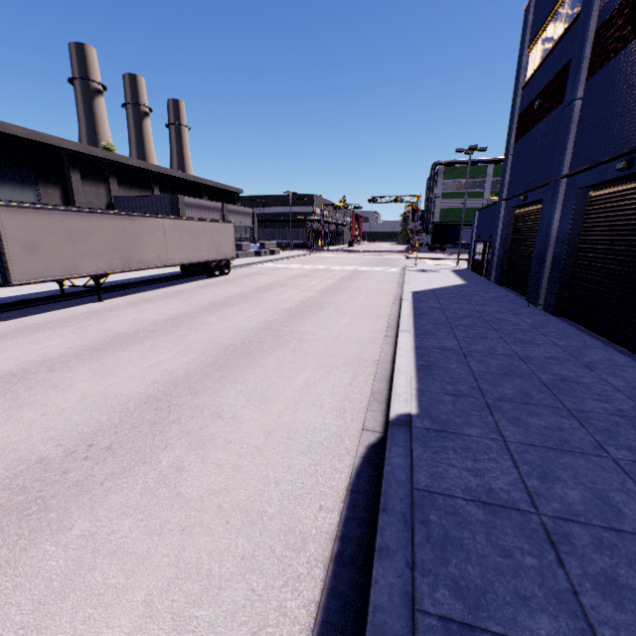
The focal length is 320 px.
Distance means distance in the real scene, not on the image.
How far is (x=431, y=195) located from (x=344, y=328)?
54.6m

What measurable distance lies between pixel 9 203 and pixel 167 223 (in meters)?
7.44

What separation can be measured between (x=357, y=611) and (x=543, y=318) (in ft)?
38.4

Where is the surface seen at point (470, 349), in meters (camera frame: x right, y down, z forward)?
(3.86, 0.79, 8.04)

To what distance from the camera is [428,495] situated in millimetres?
3488

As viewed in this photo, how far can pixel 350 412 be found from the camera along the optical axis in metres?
5.59

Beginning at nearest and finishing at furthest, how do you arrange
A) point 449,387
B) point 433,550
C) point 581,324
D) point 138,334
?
point 433,550, point 449,387, point 138,334, point 581,324

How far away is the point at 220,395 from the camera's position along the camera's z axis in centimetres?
618

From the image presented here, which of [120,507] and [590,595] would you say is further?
[120,507]

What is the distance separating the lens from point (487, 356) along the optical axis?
7.58 m

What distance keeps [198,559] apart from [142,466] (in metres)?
1.74

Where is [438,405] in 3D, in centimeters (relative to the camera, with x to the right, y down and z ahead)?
(202, 147, 533)

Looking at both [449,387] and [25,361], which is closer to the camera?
[449,387]

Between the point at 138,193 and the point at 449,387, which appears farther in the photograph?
the point at 138,193

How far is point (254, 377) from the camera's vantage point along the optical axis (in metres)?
6.97

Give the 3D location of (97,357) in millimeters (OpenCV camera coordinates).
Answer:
(-5543, 988, 8008)

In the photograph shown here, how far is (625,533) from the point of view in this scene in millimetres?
3062

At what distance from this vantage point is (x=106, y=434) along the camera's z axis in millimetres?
4922

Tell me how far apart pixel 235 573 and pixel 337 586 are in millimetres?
945

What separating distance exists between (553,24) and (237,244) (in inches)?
1261

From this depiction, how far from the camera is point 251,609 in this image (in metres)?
2.64

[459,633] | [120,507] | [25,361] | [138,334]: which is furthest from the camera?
[138,334]

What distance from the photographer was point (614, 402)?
18.0 feet
